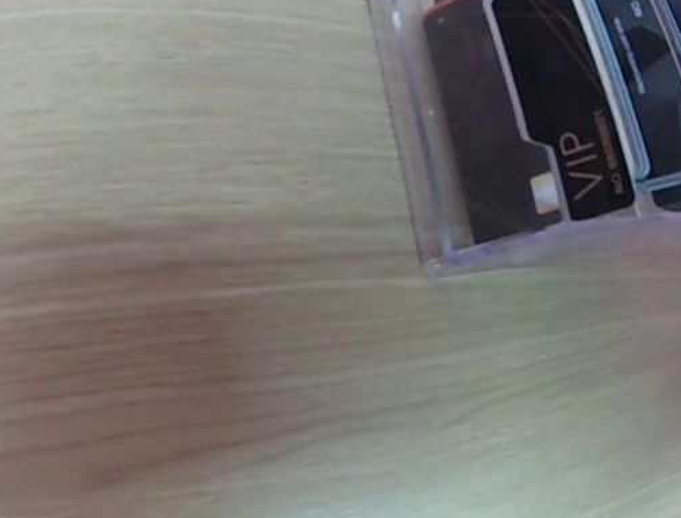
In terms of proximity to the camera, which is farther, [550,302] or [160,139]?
[550,302]

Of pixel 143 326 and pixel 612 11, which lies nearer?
pixel 143 326

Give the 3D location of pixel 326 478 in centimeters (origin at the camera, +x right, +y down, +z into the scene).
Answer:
(-0.5, 5.8, 14.6)

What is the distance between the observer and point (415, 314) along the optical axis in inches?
6.64

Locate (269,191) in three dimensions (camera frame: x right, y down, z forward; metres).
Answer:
(-0.020, -0.019, 0.159)

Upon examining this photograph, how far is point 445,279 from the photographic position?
17.6 cm

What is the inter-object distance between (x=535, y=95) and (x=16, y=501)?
0.18 metres

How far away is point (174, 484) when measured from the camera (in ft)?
0.43

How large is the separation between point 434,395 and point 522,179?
69mm

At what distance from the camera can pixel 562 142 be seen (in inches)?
5.97

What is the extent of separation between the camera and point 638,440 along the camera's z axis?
199 millimetres

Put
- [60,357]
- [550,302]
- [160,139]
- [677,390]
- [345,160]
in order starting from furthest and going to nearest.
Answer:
[677,390] → [550,302] → [345,160] → [160,139] → [60,357]

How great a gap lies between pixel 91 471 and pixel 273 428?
50mm

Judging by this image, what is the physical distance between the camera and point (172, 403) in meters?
0.14

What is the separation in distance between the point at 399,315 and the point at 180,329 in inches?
2.51

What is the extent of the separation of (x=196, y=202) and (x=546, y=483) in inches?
5.68

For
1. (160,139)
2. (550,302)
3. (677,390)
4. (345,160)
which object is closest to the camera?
(160,139)

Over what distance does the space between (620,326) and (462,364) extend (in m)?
0.08

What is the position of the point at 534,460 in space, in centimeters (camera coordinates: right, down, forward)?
(6.4, 6.7, 17.5)

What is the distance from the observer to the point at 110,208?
0.14 meters

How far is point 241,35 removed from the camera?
166mm

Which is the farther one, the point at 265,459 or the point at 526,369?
the point at 526,369

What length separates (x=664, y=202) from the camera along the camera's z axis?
16.3cm
